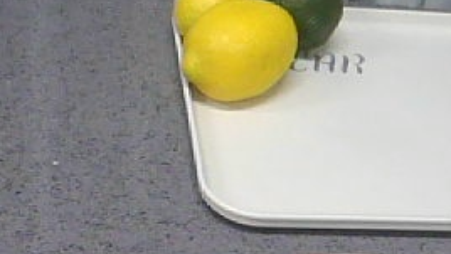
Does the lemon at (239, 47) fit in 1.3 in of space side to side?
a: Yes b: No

b

